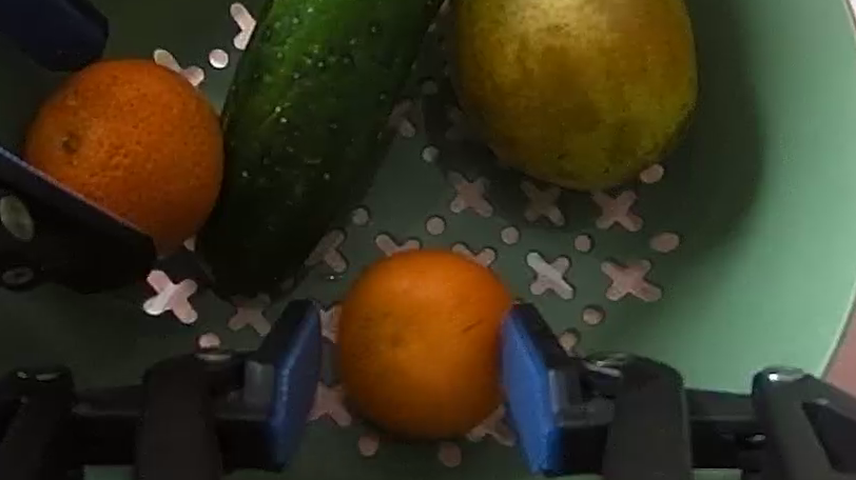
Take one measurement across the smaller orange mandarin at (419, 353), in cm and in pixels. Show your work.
True size ~ 3.7 cm
Endpoints: (410, 439), (431, 249)
Apparent size = sqrt((431 - 410)**2 + (439 - 249)**2) = 191 px
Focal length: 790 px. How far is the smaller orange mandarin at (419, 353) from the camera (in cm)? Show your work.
Depth = focal length * true size / apparent size = 790 * 3.7 / 191 = 15.3 cm
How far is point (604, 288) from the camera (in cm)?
19.9
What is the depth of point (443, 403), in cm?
13.8
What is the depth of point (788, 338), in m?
0.133
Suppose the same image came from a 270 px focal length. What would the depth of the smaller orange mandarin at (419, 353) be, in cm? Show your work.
Depth = focal length * true size / apparent size = 270 * 3.7 / 191 = 5.2 cm
